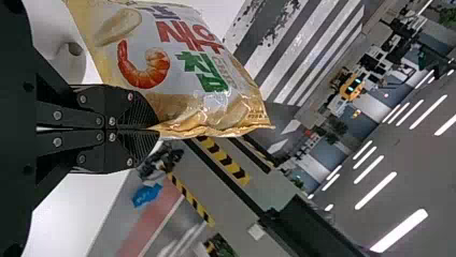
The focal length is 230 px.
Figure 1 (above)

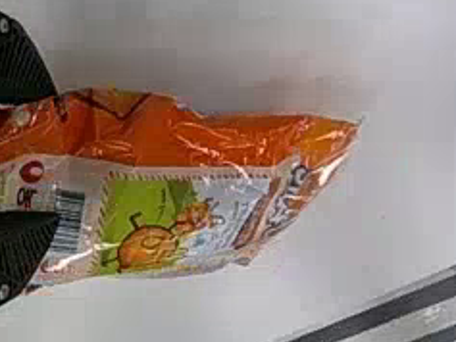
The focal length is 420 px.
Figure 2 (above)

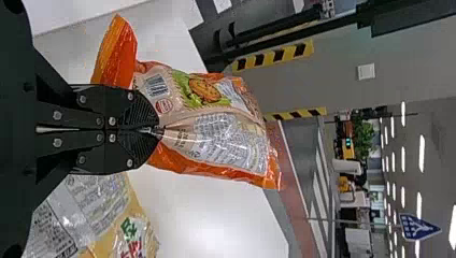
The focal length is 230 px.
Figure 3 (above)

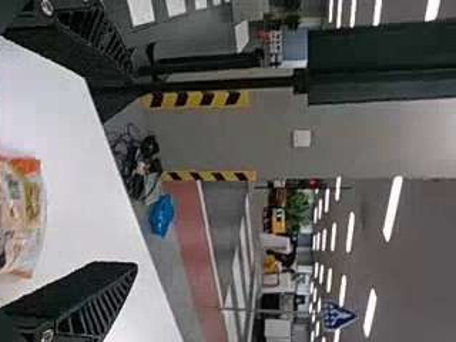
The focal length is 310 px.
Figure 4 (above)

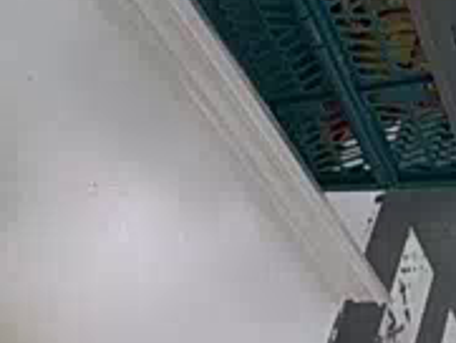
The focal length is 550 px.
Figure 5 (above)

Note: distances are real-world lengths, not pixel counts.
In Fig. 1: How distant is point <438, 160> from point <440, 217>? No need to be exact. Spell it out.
One hundred sixty-seven centimetres.

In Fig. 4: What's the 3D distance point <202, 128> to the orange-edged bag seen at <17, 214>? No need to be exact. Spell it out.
One hundred ninety-seven centimetres.

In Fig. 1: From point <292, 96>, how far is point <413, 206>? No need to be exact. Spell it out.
Two hundred sixty-seven centimetres.

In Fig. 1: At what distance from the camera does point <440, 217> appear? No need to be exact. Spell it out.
Two hundred eighty-six centimetres.

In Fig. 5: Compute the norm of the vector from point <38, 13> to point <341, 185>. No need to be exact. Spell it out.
Twenty-six centimetres.

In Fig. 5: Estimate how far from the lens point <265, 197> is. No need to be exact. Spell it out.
Forty centimetres.

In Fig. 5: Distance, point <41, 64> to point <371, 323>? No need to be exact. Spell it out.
Two hundred twenty-six centimetres.

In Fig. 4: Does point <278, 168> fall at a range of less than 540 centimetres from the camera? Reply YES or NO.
YES.

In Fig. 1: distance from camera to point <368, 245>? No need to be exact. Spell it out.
Three hundred seventy-seven centimetres.

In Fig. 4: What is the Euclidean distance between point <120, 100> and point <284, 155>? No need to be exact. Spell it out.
One hundred twenty centimetres.

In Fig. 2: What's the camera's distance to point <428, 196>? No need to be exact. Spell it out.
Thirty-nine centimetres.

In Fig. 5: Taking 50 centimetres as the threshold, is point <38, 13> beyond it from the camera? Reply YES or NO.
NO.

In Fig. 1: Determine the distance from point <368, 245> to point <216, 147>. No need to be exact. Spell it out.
Three hundred twenty-three centimetres.

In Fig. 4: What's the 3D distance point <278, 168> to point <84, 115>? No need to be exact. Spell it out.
One hundred ninety centimetres.

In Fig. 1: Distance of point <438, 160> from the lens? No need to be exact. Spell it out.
Four hundred five centimetres.

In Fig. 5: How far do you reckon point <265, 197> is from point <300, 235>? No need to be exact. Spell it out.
Five centimetres.

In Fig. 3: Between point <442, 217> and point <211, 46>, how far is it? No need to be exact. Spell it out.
Six hundred sixty-four centimetres.

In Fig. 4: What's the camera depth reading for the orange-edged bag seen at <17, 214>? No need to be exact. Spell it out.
Thirty-nine centimetres.

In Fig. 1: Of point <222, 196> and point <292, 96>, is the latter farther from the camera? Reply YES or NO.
YES.

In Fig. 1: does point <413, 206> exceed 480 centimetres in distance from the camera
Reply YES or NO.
NO.

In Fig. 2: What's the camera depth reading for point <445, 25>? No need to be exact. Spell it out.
Twenty-six centimetres.

